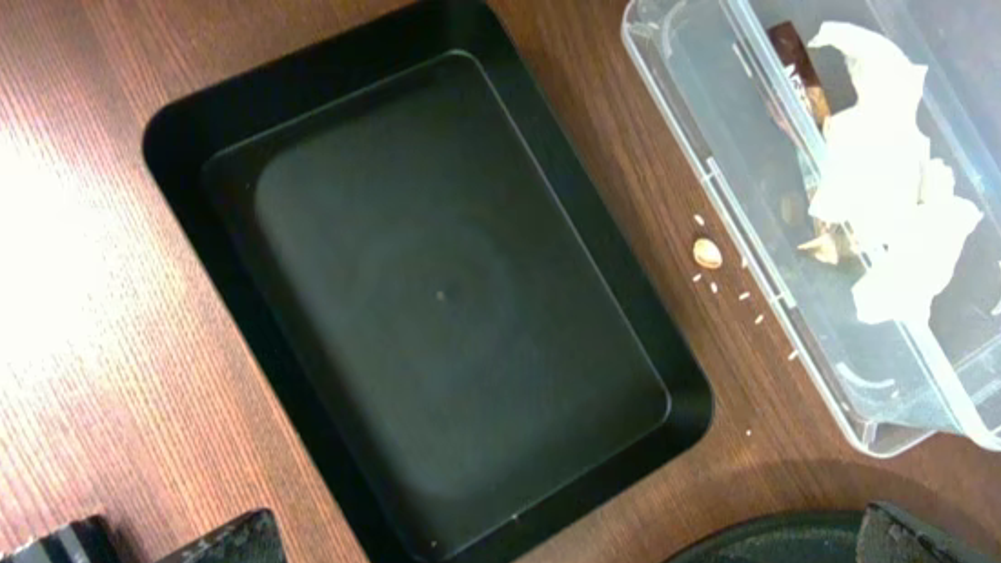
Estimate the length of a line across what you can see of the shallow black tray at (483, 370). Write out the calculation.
Real size ≈ 28.0 cm
Opposite edges: (297, 53), (567, 521)
Size in pixels = √((567 − 297)² + (521 − 53)²) = 540 px
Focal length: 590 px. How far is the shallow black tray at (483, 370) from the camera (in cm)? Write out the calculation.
Distance = focal length × real size / size in pixels = 590 × 28.0 / 540 = 30.6 cm
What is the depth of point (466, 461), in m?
0.322
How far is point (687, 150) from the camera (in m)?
0.368
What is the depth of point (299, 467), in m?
0.306
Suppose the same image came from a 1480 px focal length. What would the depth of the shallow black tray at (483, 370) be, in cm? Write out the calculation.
Distance = focal length × real size / size in pixels = 1480 × 28.0 / 540 = 76.7 cm
